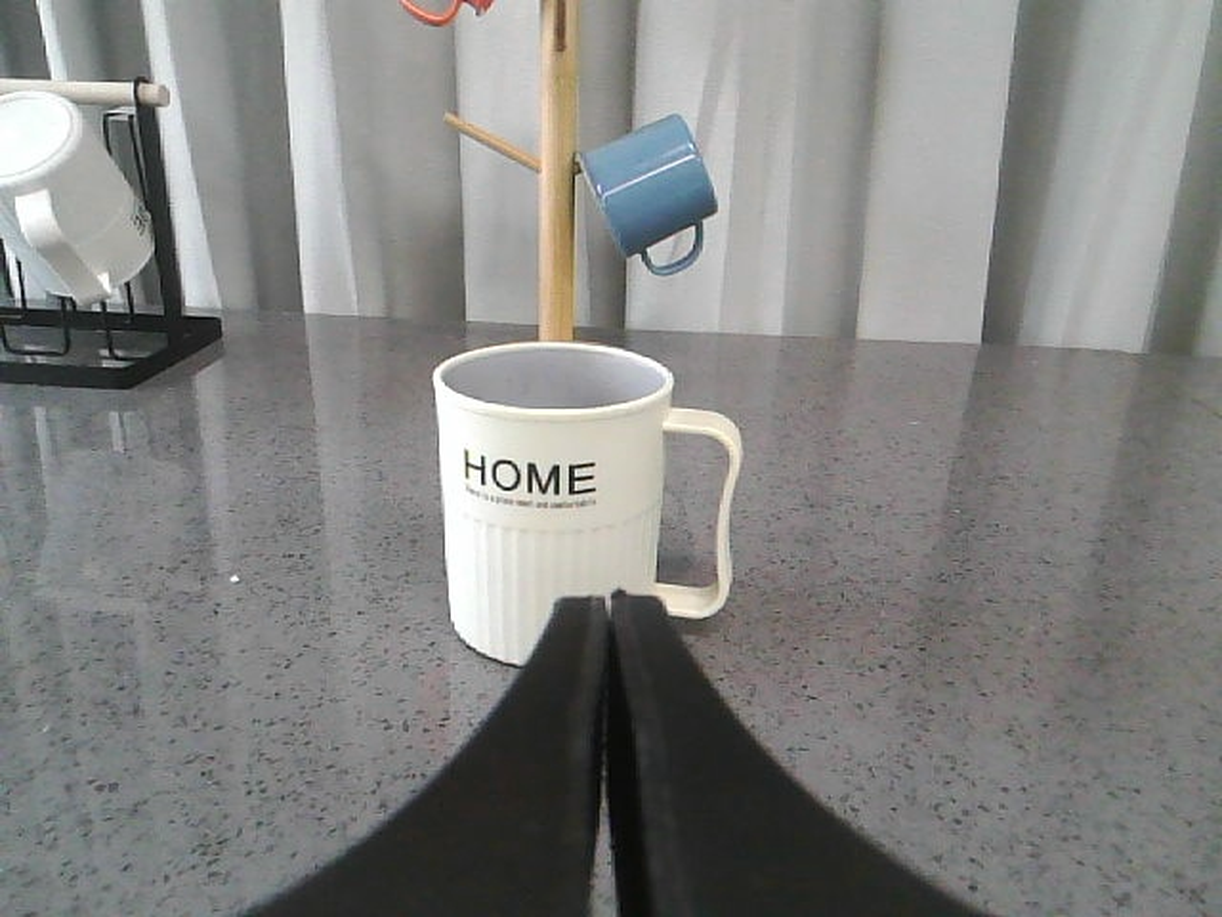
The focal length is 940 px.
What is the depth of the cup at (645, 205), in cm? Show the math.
True size ≈ 7.0 cm
Edges: (606, 222), (709, 178)
Apparent size = √((709 − 606)² + (222 − 178)²) = 112 px
Depth = focal length × true size ÷ apparent size = 940 × 7.0 ÷ 112 = 58.8 cm
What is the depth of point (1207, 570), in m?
0.411
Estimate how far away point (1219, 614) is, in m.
0.377
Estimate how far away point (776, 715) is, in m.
0.309
